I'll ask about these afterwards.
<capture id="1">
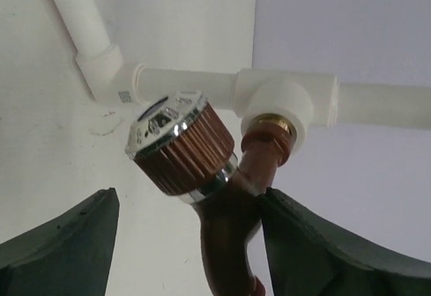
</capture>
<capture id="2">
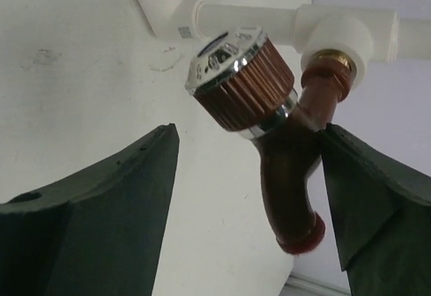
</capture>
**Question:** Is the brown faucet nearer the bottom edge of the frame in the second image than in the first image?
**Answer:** No

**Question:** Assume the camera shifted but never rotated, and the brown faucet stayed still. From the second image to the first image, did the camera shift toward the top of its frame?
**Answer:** Yes

